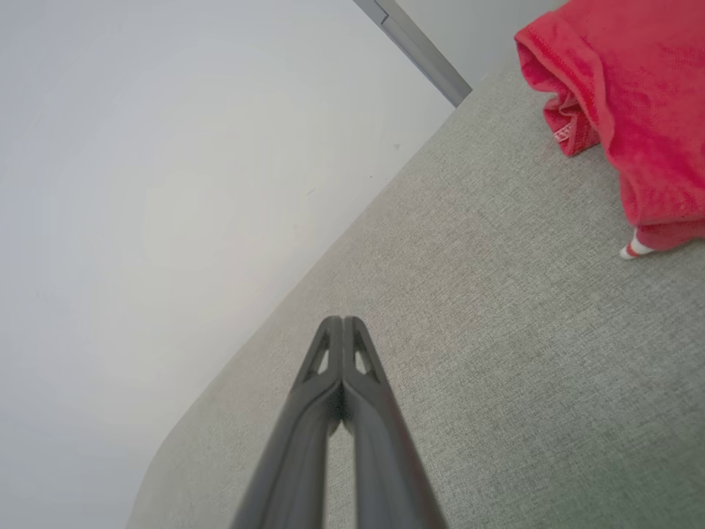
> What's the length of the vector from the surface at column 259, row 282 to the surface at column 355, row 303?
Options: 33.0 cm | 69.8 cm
33.0 cm
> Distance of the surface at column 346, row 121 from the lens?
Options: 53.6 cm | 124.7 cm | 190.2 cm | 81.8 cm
53.6 cm
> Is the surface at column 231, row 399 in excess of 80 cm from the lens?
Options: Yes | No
No
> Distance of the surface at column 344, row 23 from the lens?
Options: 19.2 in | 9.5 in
19.2 in
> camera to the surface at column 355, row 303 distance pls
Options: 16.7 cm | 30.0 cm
30.0 cm
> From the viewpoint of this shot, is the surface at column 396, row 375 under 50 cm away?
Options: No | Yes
Yes
